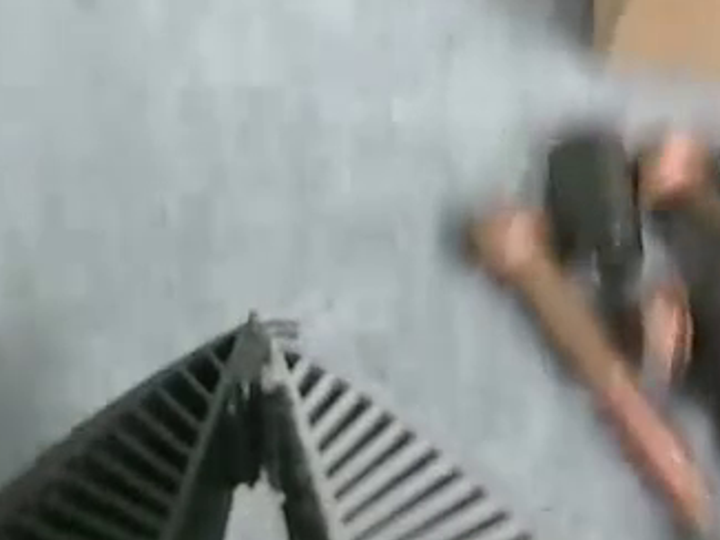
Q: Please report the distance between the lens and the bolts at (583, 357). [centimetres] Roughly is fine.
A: about 21 cm
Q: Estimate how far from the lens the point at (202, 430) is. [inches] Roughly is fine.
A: about 4 in
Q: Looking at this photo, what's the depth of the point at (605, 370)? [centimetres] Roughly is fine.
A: about 21 cm
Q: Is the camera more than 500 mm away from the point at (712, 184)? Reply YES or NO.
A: NO
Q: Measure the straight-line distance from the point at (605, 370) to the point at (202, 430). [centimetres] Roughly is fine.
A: about 12 cm
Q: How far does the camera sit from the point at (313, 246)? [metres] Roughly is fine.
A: about 0.22 m
